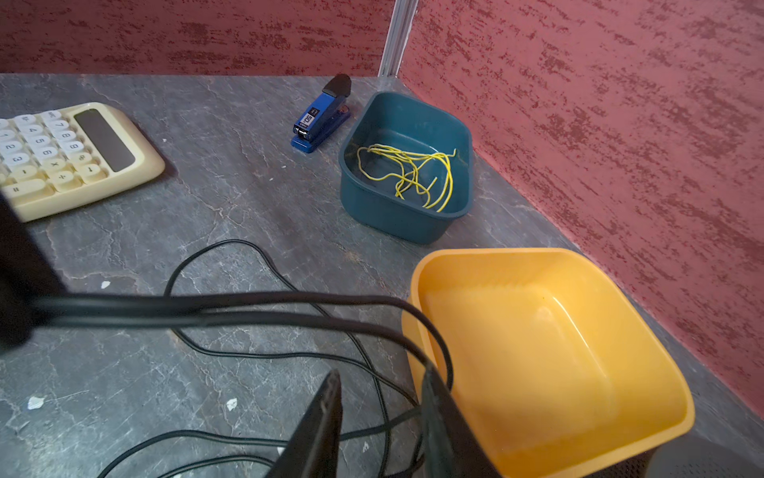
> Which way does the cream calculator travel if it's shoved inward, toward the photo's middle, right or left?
right
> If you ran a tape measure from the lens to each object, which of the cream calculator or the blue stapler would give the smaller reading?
the cream calculator
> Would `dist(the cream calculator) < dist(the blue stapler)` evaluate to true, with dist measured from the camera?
yes
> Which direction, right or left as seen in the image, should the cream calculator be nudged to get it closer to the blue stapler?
right
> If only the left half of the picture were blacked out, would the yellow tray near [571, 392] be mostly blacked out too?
no
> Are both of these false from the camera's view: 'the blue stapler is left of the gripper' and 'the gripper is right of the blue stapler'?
no
